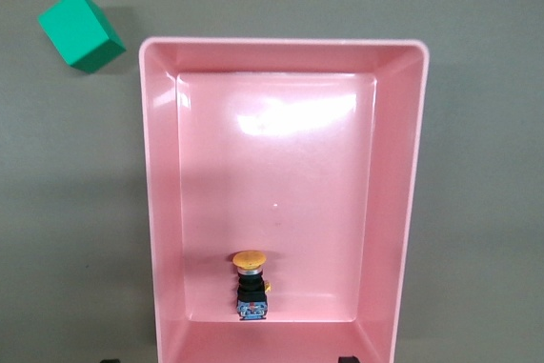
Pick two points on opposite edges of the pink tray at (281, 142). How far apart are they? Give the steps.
Physical size ≈ 24.2 cm
Edges: (150, 207), (410, 207)
Apparent size = 410 − 150 = 260 px
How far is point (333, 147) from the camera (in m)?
0.42
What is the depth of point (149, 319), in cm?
47.6
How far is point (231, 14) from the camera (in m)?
0.39
